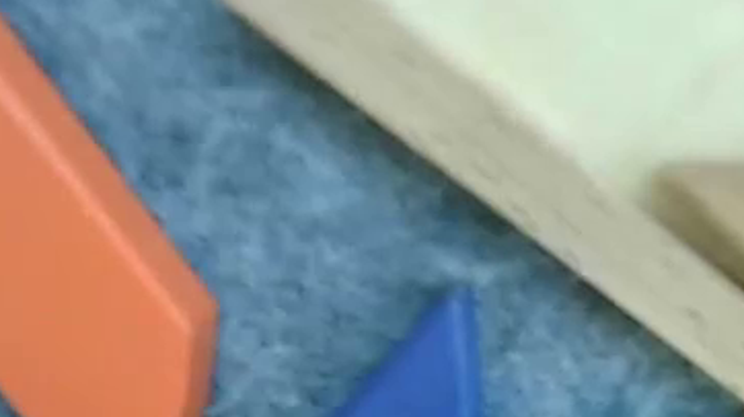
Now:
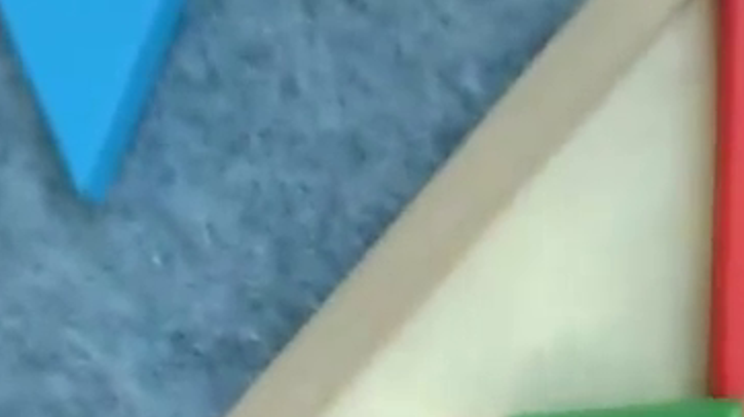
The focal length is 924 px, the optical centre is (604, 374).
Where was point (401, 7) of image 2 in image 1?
out of view
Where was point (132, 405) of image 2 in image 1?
out of view
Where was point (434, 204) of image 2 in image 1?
out of view
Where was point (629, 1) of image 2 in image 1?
out of view
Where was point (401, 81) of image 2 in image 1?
out of view
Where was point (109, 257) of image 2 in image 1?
out of view
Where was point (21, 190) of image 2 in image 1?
out of view
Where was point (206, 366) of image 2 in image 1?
out of view
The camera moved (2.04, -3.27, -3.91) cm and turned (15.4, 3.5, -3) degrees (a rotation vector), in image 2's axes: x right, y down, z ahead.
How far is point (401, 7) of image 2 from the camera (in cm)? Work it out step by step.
Same point in image 1: out of view, so can't triangulate
Depth by eye: about 13.6 cm
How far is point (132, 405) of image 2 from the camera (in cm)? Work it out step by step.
Same point in image 1: out of view, so can't triangulate
Depth by eye: about 14.1 cm
